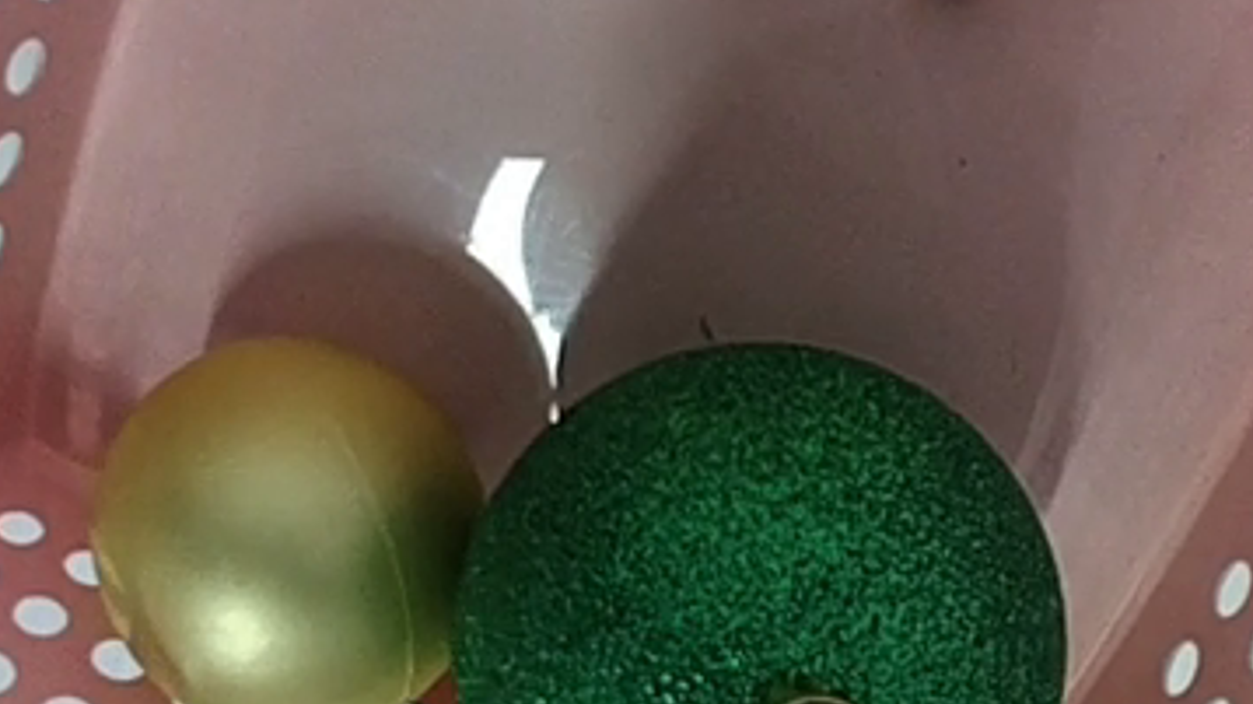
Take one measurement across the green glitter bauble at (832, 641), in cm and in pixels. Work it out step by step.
True size ~ 7.2 cm
Edge pixels: (461, 610), (1061, 661)
Apparent size = sqrt((1061 - 461)**2 + (661 - 610)**2) = 602 px
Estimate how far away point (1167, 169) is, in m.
0.167
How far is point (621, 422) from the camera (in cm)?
13.5
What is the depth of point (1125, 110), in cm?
16.6
